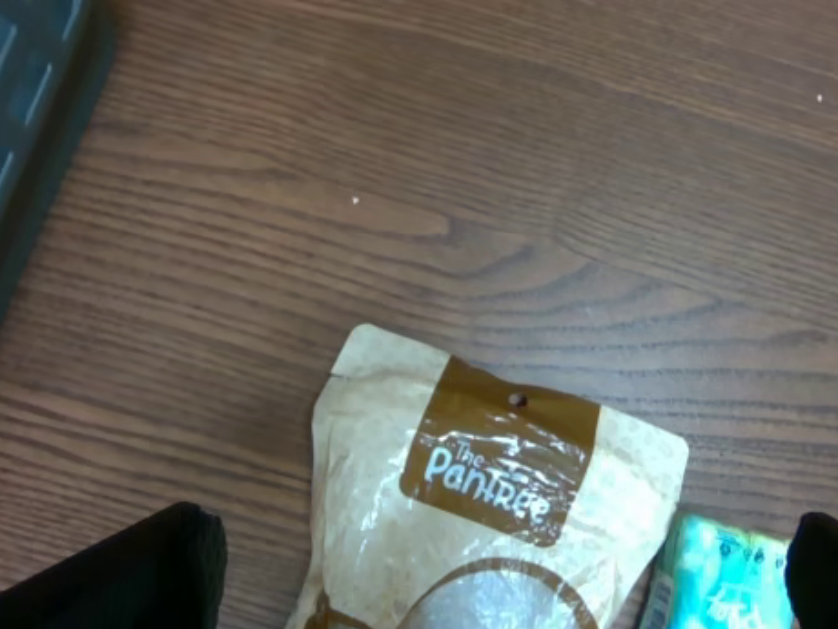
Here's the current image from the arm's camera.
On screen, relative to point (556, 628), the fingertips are higher.
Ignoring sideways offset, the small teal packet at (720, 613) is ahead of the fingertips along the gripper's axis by 87 mm.
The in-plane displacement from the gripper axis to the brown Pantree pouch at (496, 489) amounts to 1 mm left and 84 mm down.
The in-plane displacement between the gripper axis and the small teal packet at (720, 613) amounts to 86 mm right and 128 mm down.
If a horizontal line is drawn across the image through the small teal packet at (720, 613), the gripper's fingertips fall above it.
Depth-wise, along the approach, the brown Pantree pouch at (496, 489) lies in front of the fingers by 108 mm.
